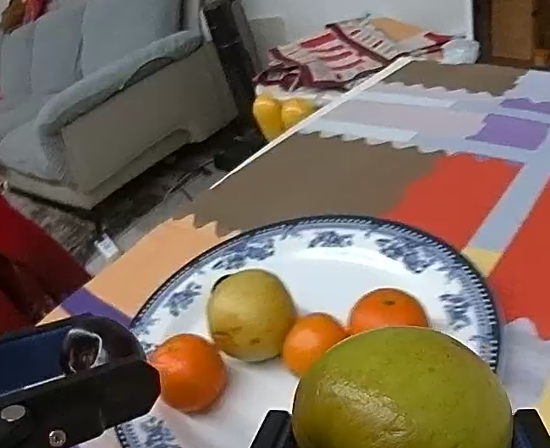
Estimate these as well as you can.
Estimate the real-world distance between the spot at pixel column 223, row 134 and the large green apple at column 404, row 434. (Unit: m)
2.37 m.
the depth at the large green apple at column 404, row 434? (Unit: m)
0.08 m.
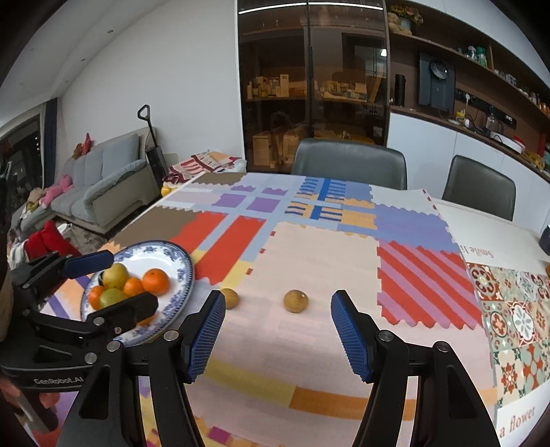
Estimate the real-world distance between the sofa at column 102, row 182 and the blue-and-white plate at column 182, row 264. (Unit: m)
1.71 m.
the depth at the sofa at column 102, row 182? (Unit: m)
1.27 m.
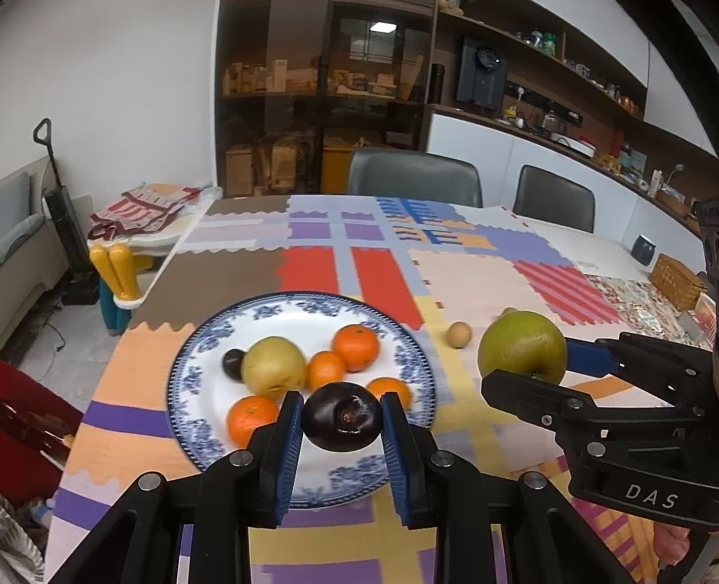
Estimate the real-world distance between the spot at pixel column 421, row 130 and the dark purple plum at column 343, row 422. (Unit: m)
1.29 m.
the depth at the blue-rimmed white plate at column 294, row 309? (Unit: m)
0.31 m.
